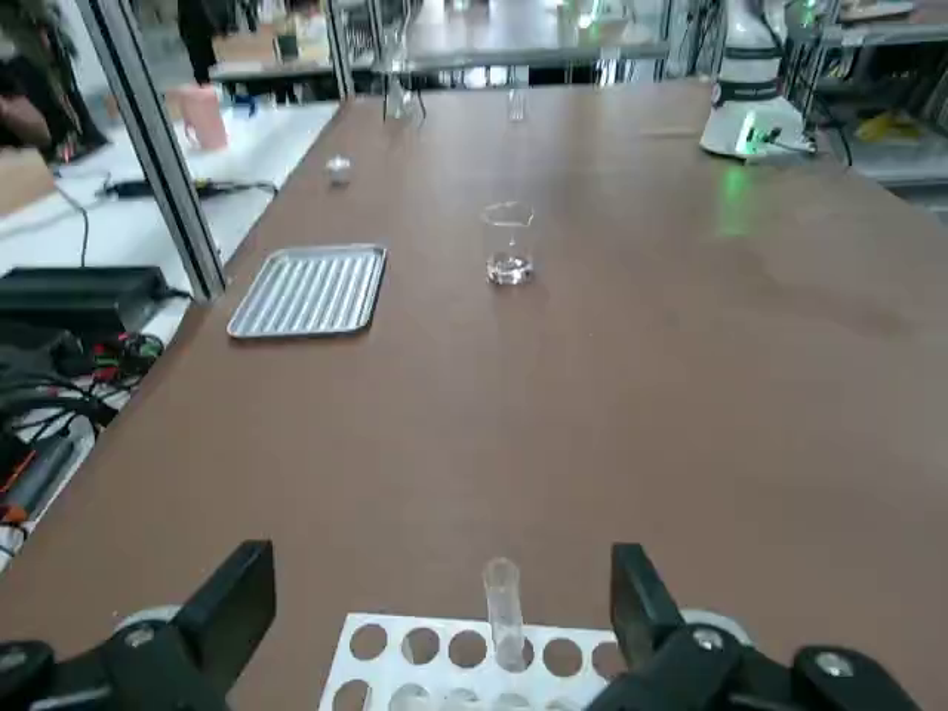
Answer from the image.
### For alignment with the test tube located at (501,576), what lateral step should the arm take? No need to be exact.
right by 2 centimetres

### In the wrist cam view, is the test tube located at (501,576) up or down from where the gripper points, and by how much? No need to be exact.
down by 7 centimetres

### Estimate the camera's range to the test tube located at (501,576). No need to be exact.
~29 centimetres

